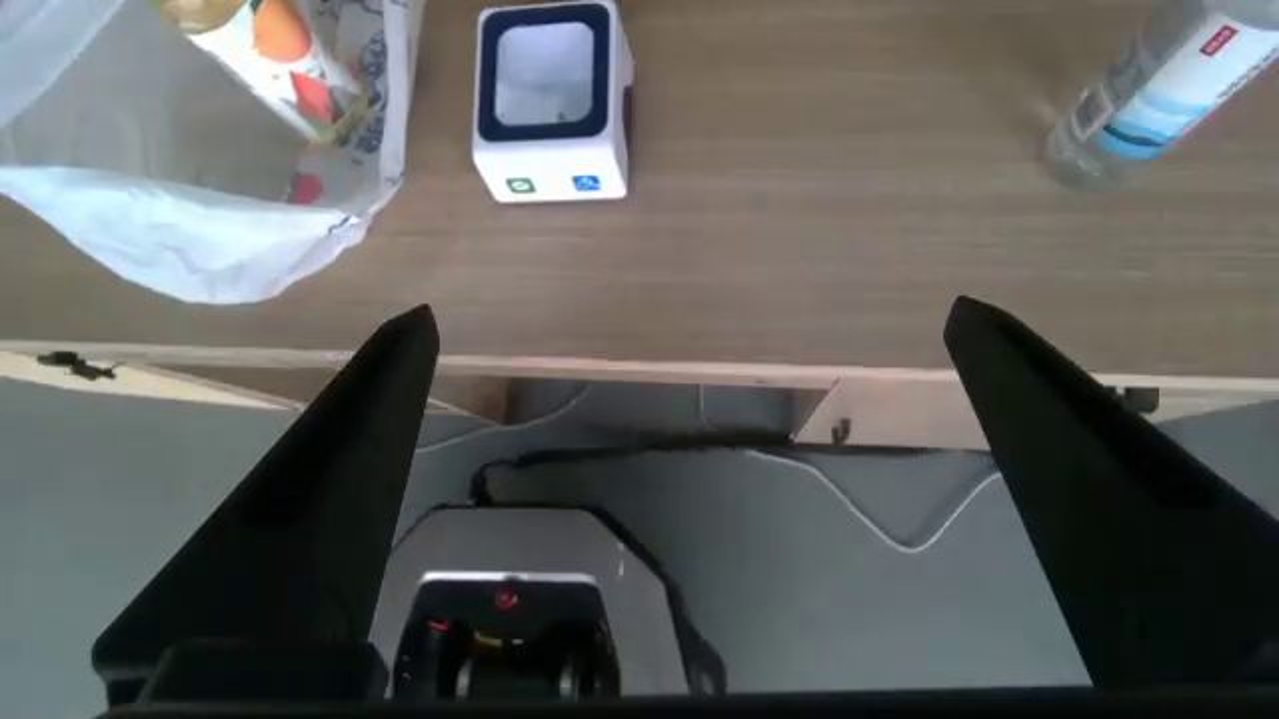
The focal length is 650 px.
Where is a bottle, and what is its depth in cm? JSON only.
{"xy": [1206, 46], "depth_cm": 28.5}
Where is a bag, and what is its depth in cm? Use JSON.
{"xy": [152, 160], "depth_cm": 47.8}
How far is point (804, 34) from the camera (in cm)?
46.8
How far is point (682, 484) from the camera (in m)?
1.154
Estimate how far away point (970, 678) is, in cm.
102.8
